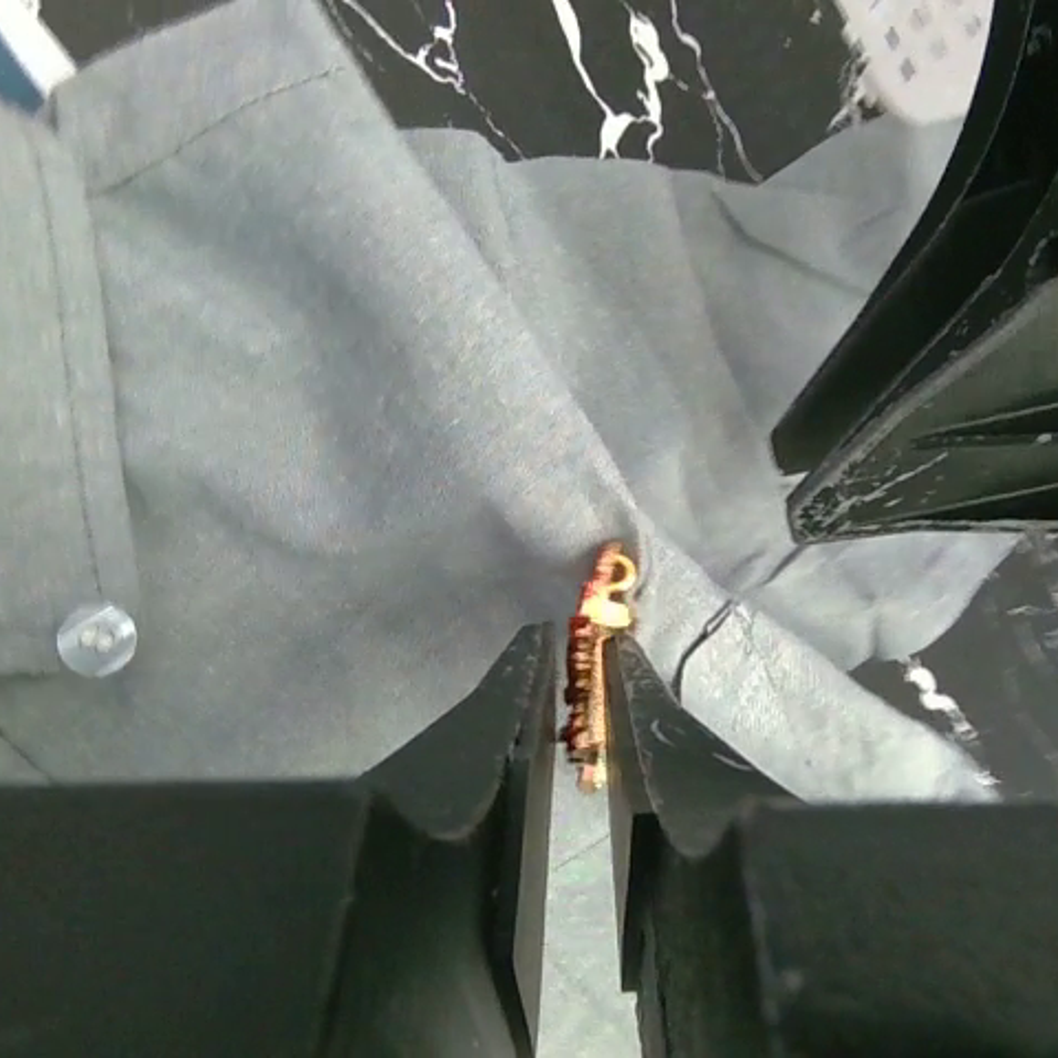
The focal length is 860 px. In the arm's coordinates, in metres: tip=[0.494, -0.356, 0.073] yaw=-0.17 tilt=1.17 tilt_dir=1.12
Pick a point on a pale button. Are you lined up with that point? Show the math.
Pale button: at (95, 633)
Spot straight below the gripper: (585, 648)
Gap right in the image ~ -0.071 m
Gap up in the image ~ 0.002 m
Image right, in the arm's axes = (cos(yaw), sin(yaw)) = (cos(-0.17), sin(-0.17)) = (0.986, -0.169)
Image up, in the arm's axes = (-sin(yaw), cos(yaw)) = (0.169, 0.986)
Move = gap right * image right + gap up * image up = -0.071 * (0.986, -0.169) + 0.002 * (0.169, 0.986) = (-0.070, 0.014) m
Goal = tip + move = (0.494, -0.356) + (-0.070, 0.014) = (0.424, -0.342) m
Length of the move = sqrt((-0.070)**2 + 0.014**2) = 0.071 m
Lined up (within 0.02 m)? 0.071 >= 0.02, so no
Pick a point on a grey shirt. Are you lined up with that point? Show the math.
Grey shirt: at (272, 373)
Spot straight below the gripper: (585, 648)
Gap right in the image ~ -0.048 m
Gap up in the image ~ 0.054 m
Image right, in the arm's axes = (cos(yaw), sin(yaw)) = (cos(-0.17), sin(-0.17)) = (0.986, -0.169)
Image up, in the arm's axes = (-sin(yaw), cos(yaw)) = (0.169, 0.986)
Move = gap right * image right + gap up * image up = -0.048 * (0.986, -0.169) + 0.054 * (0.169, 0.986) = (-0.038, 0.061) m
Goal = tip + move = (0.494, -0.356) + (-0.038, 0.061) = (0.456, -0.295) m
Length of the move = sqrt((-0.038)**2 + 0.061**2) = 0.072 m
Lined up (within 0.02 m)? 0.072 >= 0.02, so no
